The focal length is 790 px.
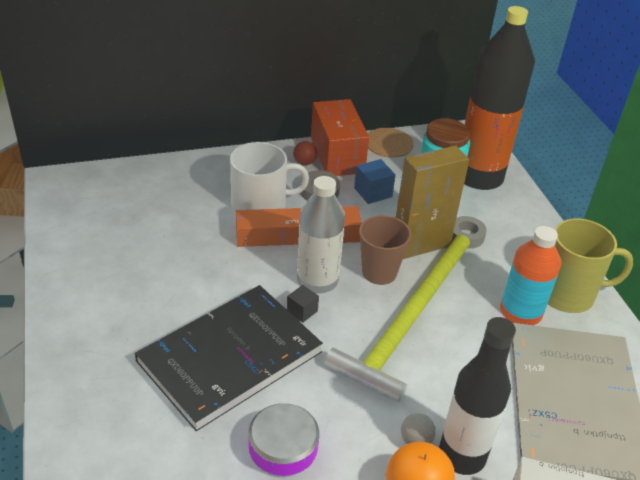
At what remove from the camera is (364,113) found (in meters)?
1.55

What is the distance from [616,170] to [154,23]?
101.0cm

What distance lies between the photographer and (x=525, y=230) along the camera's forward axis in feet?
4.28

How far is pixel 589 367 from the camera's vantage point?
3.543 feet

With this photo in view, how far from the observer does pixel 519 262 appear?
1.09 metres

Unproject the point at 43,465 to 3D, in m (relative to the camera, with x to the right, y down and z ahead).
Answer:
(-0.325, 0.265, 0.935)

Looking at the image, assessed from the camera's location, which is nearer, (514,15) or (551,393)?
(551,393)

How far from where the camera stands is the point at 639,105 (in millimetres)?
1599

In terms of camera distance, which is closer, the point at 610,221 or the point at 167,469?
the point at 167,469

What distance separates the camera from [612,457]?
0.97 m

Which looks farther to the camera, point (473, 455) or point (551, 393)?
point (551, 393)

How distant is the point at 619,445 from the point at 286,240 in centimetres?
55.5

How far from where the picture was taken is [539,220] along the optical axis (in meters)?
1.32

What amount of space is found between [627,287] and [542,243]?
0.76m

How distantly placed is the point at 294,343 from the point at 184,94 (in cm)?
57.1

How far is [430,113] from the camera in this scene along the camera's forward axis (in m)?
1.60

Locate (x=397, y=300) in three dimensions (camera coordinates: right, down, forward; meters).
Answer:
(0.114, 0.089, 1.168)
